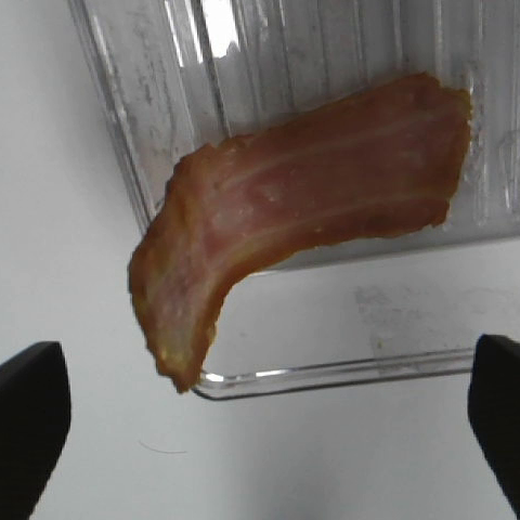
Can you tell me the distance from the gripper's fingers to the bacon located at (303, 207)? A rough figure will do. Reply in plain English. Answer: The gap between the jaw tips and the bacon located at (303, 207) is about 0.06 m.
